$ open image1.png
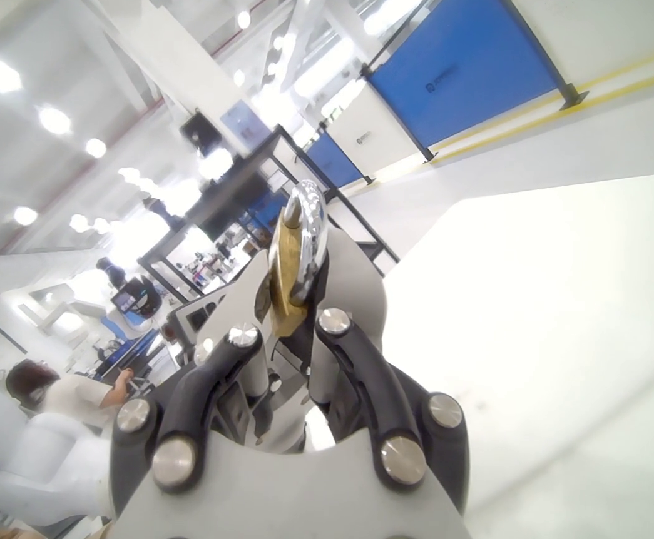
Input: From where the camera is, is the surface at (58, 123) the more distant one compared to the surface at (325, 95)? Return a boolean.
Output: False
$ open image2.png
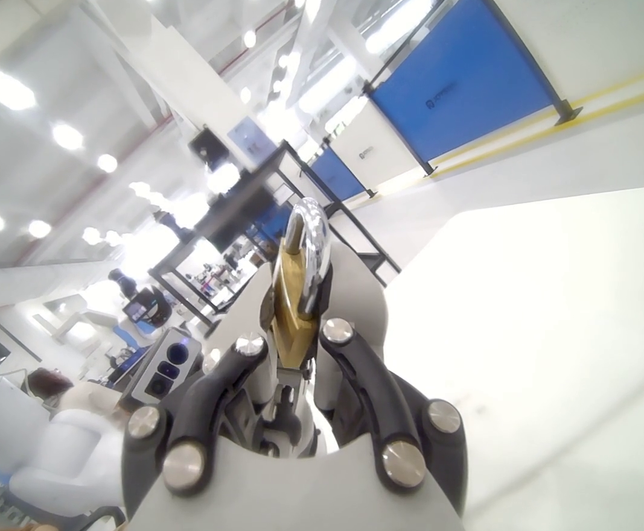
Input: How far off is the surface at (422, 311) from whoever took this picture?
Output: 1.7 ft or so.
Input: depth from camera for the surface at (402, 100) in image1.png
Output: About 9.7 ft.
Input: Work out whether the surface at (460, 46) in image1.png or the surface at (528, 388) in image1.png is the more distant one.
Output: It's the surface at (460, 46) in image1.png.
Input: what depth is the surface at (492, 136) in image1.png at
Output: About 8.3 ft from the camera.
